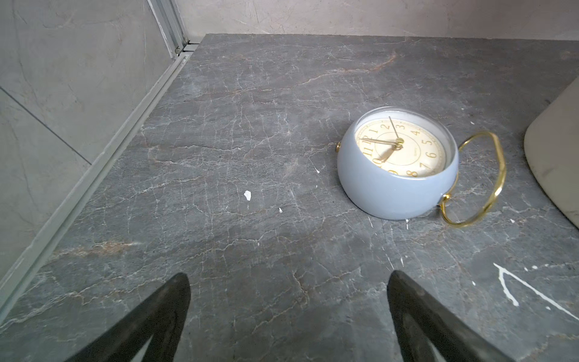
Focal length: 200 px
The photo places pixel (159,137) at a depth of 23.4 cm.
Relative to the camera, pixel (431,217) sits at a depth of 17.3 cm.
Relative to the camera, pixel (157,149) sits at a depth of 22.3 cm.
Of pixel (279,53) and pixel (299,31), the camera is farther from pixel (299,31).
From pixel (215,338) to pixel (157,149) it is 18.3 cm.
